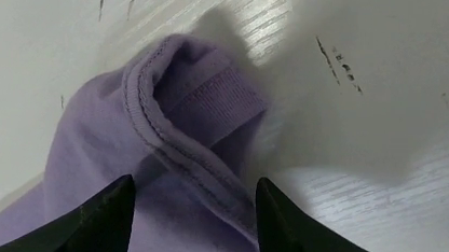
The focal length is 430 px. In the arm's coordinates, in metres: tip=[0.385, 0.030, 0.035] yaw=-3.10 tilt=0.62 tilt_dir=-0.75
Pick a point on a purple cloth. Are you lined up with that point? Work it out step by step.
Purple cloth: at (171, 120)
Spot straight below the gripper: (193, 186)
Gap right in the picture ~ -0.008 m
Gap up in the picture ~ 0.024 m
Picture right, in the arm's axes = (cos(yaw), sin(yaw)) = (cos(-3.10), sin(-3.10)) = (-0.999, -0.042)
Picture up, in the arm's axes = (-sin(yaw), cos(yaw)) = (0.042, -0.999)
Move = gap right * picture right + gap up * picture up = -0.008 * (-0.999, -0.042) + 0.024 * (0.042, -0.999) = (0.009, -0.024) m
Target = tip + move = (0.385, 0.030) + (0.009, -0.024) = (0.394, 0.006) m
Length of the move = sqrt(0.009**2 + (-0.024)**2) = 0.026 m
Lined up (within 0.02 m)? 0.026 >= 0.02, so no
